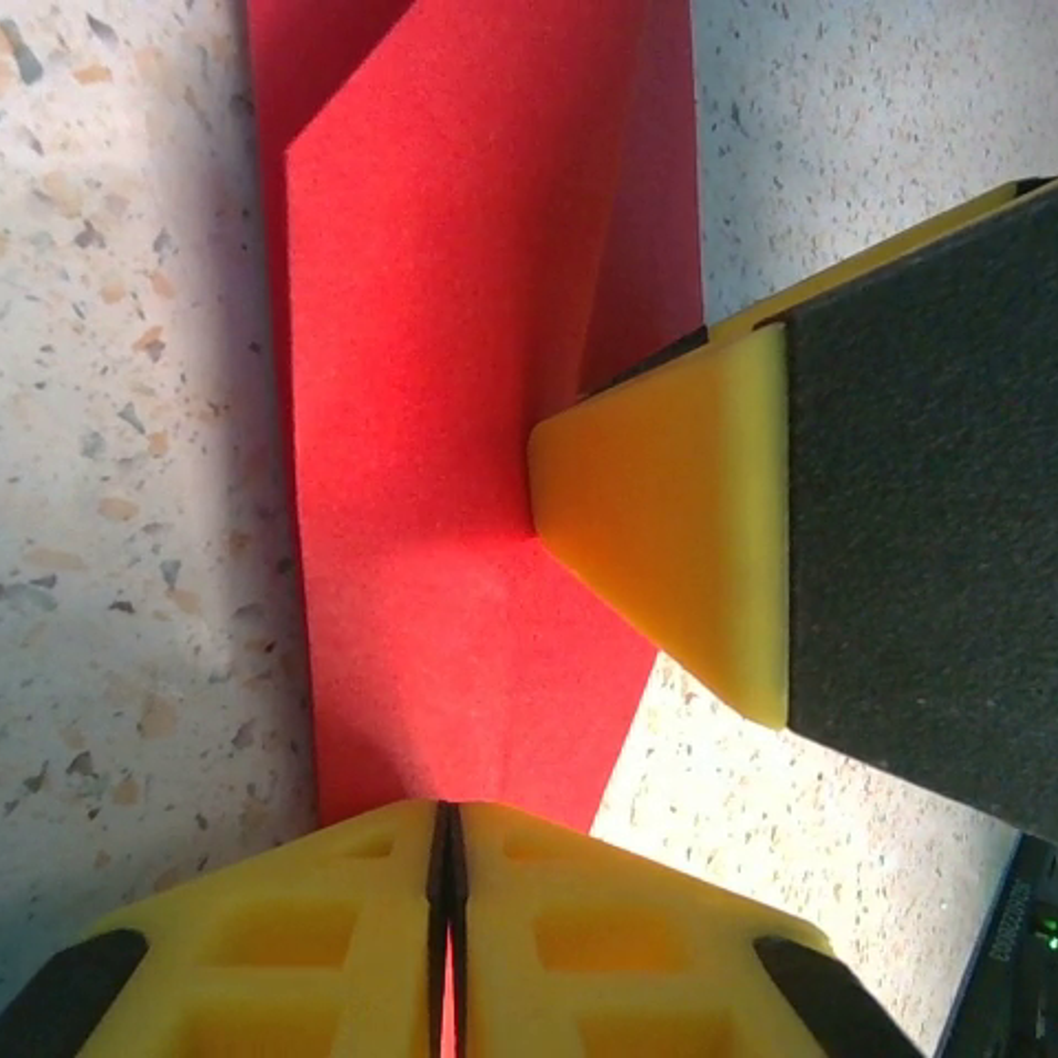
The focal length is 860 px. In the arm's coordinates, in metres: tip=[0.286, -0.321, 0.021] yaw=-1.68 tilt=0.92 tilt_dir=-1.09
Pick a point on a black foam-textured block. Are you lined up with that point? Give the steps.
Black foam-textured block: at (968, 380)
Spot straight below the gripper: (389, 822)
Gap right in the image: about 0.003 m
Gap up in the image: about 0.046 m
Image right, in the arm's axes = (cos(yaw), sin(yaw)) = (cos(-1.68), sin(-1.68)) = (-0.109, -0.994)
Image up, in the arm's axes = (-sin(yaw), cos(yaw)) = (0.994, -0.109)
Move = gap right * image right + gap up * image up = 0.003 * (-0.109, -0.994) + 0.046 * (0.994, -0.109) = (0.045, -0.008) m
Target = tip + move = (0.286, -0.321) + (0.045, -0.008) = (0.331, -0.329) m
Distance to move = sqrt(0.045^2 + (-0.008)^2) = 0.046 m
Lined up (within 0.02 m)? 0.046 >= 0.02, so no
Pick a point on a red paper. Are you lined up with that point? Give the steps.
Red paper: at (477, 164)
Spot straight below the gripper: (389, 822)
Gap right in the image: about 0.011 m
Gap up in the image: about 0.079 m
Image right, in the arm's axes = (cos(yaw), sin(yaw)) = (cos(-1.68), sin(-1.68)) = (-0.109, -0.994)
Image up, in the arm's axes = (-sin(yaw), cos(yaw)) = (0.994, -0.109)
Move = gap right * image right + gap up * image up = 0.011 * (-0.109, -0.994) + 0.079 * (0.994, -0.109) = (0.077, -0.020) m
Target = tip + move = (0.286, -0.321) + (0.077, -0.020) = (0.363, -0.341) m
Distance to move = sqrt(0.077^2 + (-0.020)^2) = 0.080 m
Lined up (within 0.02 m)? 0.080 >= 0.02, so no
